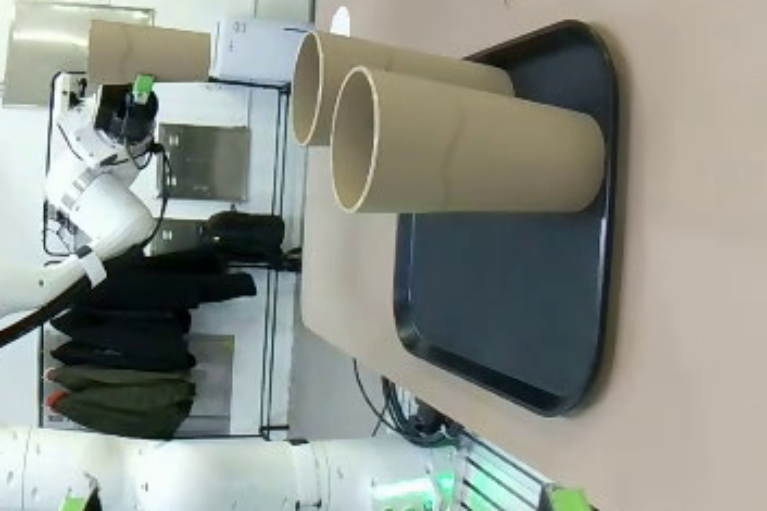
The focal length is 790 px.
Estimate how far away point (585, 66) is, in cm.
48.4
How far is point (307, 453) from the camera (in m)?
1.005
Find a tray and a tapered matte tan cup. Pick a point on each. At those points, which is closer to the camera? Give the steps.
Tray: pixel (498, 292), depth ≈ 60.3 cm
Tapered matte tan cup: pixel (420, 144), depth ≈ 42.0 cm
Depths: 42.0 < 60.3
Closer: tapered matte tan cup
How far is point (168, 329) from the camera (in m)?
4.027
